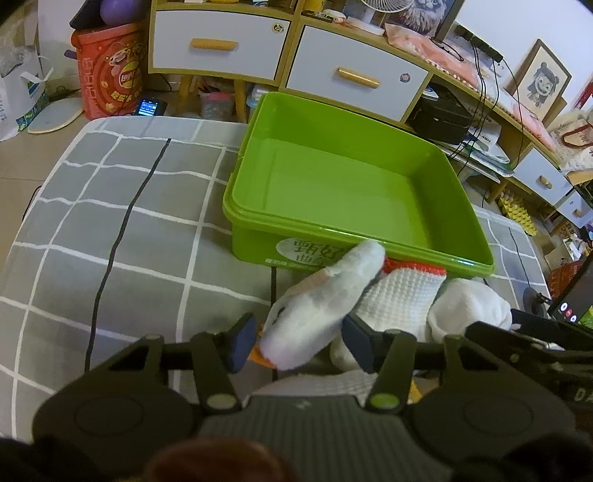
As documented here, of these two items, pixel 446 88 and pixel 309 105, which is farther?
pixel 446 88

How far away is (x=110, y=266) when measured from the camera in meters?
0.183

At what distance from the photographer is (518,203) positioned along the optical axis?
1.139 metres

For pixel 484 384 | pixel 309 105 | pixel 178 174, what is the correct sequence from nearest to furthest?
pixel 484 384, pixel 178 174, pixel 309 105

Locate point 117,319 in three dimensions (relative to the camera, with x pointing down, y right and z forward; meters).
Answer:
(0.047, -0.136, 0.166)

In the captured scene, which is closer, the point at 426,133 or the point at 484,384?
the point at 484,384

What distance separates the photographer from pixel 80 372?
0.135 m

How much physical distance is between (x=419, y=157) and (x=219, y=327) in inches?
13.22

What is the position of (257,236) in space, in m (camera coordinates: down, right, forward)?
(-0.013, -0.033, 0.197)

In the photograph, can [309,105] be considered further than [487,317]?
Yes

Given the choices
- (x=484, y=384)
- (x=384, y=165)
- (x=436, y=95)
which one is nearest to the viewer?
(x=484, y=384)

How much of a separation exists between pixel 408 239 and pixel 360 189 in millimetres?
84

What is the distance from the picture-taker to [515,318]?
16.9 cm

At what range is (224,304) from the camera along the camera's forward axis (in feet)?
0.661

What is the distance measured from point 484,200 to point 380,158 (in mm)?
1042

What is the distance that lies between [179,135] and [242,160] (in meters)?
0.155

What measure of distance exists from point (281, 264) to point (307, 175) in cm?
13.3

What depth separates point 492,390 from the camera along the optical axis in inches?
2.12

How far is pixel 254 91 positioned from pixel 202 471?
84.4 cm

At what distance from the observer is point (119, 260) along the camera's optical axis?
188 mm

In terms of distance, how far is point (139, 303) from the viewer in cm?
17.8

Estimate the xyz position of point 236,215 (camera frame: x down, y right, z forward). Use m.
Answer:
(-0.026, -0.044, 0.176)

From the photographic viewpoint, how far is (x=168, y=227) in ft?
0.722
